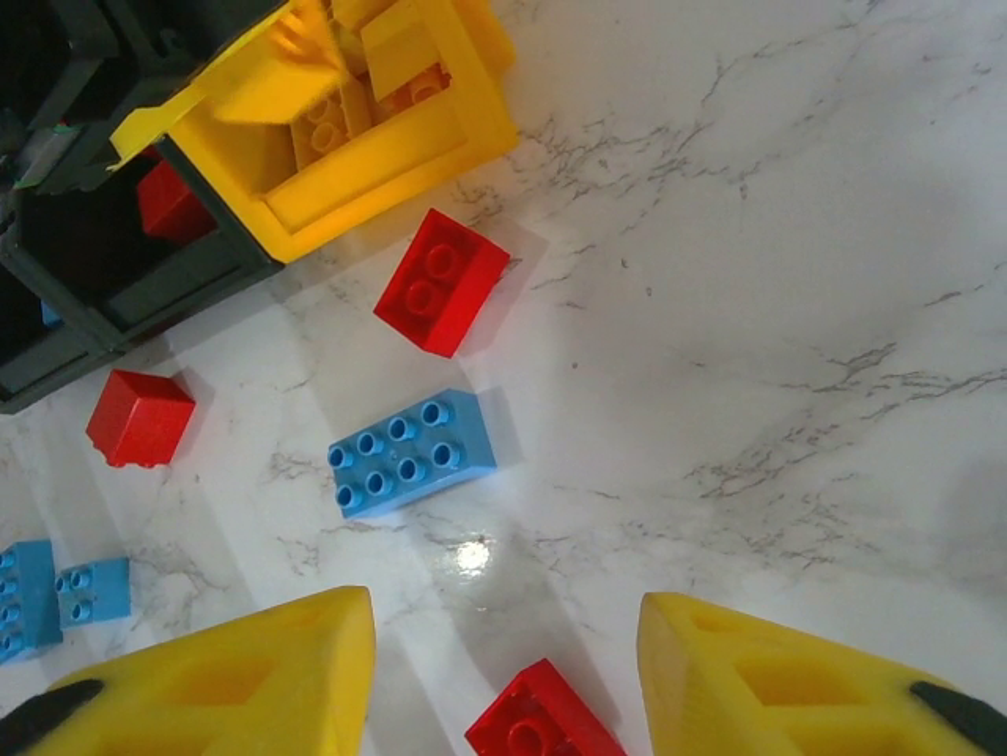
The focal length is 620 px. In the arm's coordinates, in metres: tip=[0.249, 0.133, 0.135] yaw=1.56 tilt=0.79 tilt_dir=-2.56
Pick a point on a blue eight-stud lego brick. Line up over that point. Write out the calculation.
Blue eight-stud lego brick: pixel (414, 454)
Where the gripper would land: (696, 563)
Gap right in the picture ≈ -0.097 m
Gap up in the picture ≈ 0.037 m
Picture right, in the arm's axes = (cos(yaw), sin(yaw)) = (cos(1.56), sin(1.56)) = (0.011, 1.000)
Picture up, in the arm's axes = (-sin(yaw), cos(yaw)) = (-1.000, 0.011)
Move = gap right × picture right + gap up × picture up = -0.097 × (0.011, 1.000) + 0.037 × (-1.000, 0.011) = (-0.038, -0.097) m
Target = tip + move = (0.249, 0.133) + (-0.038, -0.097) = (0.211, 0.036) m
Distance to move = √((-0.038)² + (-0.097)²) = 0.104 m
Lined up to begin with (within 0.02 m)? 0.104 ≥ 0.02, so no
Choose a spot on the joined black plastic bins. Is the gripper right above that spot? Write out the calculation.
Joined black plastic bins: pixel (112, 301)
Where the gripper would land: (696, 563)
Gap right in the picture ≈ -0.262 m
Gap up in the picture ≈ 0.116 m
Picture right, in the arm's axes = (cos(yaw), sin(yaw)) = (cos(1.56), sin(1.56)) = (0.011, 1.000)
Picture up, in the arm's axes = (-sin(yaw), cos(yaw)) = (-1.000, 0.011)
Move = gap right × picture right + gap up × picture up = -0.262 × (0.011, 1.000) + 0.116 × (-1.000, 0.011) = (-0.119, -0.261) m
Target = tip + move = (0.249, 0.133) + (-0.119, -0.261) = (0.130, -0.128) m
Distance to move = √((-0.119)² + (-0.261)²) = 0.287 m
Lined up (within 0.02 m)? 0.287 ≥ 0.02, so no
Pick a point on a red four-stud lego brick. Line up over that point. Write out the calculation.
Red four-stud lego brick: pixel (442, 282)
Where the gripper would land: (696, 563)
Gap right in the picture ≈ -0.085 m
Gap up in the picture ≈ 0.102 m
Picture right, in the arm's axes = (cos(yaw), sin(yaw)) = (cos(1.56), sin(1.56)) = (0.011, 1.000)
Picture up, in the arm's axes = (-sin(yaw), cos(yaw)) = (-1.000, 0.011)
Move = gap right × picture right + gap up × picture up = -0.085 × (0.011, 1.000) + 0.102 × (-1.000, 0.011) = (-0.103, -0.084) m
Target = tip + move = (0.249, 0.133) + (-0.103, -0.084) = (0.146, 0.049) m
Distance to move = √((-0.103)² + (-0.084)²) = 0.133 m
Lined up to begin with (within 0.02 m)? 0.133 ≥ 0.02, so no
